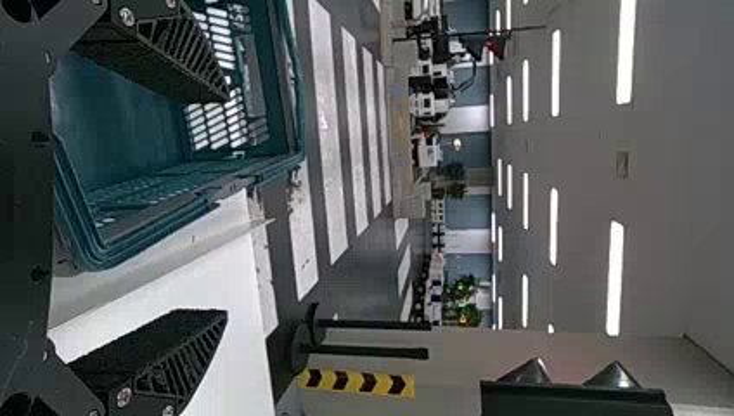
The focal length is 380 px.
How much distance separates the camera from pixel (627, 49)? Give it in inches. 133.8 in or so.
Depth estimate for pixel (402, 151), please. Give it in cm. Roughly 699.6 cm from the viewpoint.
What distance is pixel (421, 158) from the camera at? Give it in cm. Roughly 889.0 cm from the viewpoint.
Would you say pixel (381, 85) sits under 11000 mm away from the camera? yes
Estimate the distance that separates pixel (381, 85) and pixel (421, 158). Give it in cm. Looks like 324.7 cm.
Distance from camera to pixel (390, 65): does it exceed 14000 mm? no
